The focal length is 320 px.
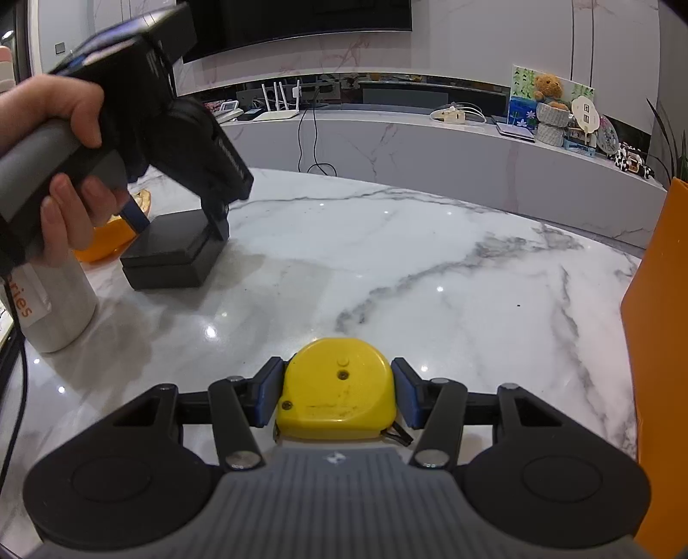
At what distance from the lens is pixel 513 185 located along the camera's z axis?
3.340ft

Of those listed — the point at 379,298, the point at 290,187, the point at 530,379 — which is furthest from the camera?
the point at 290,187

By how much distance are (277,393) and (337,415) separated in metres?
0.02

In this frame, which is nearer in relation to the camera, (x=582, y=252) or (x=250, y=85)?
(x=582, y=252)

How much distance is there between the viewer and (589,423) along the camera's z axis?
12.2cm

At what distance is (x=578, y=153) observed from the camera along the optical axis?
875 millimetres

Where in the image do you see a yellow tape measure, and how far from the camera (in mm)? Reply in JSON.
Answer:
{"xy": [338, 387], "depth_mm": 115}

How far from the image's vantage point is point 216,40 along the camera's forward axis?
3.608 ft

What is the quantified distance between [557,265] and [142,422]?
0.28 metres

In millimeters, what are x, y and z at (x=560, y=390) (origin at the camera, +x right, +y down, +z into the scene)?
(121, 55, 141)

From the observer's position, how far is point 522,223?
276 mm

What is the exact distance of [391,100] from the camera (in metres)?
1.22

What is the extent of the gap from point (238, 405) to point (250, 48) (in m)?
1.67

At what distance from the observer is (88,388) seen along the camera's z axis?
0.509 ft

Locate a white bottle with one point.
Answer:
(51, 302)

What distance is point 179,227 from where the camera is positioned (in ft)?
0.77

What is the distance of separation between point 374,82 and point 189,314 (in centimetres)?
135.7

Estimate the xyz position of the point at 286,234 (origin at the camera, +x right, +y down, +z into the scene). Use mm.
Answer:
(-47, -47, 274)

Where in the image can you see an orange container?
(657, 344)

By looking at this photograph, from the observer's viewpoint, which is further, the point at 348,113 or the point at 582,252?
the point at 348,113
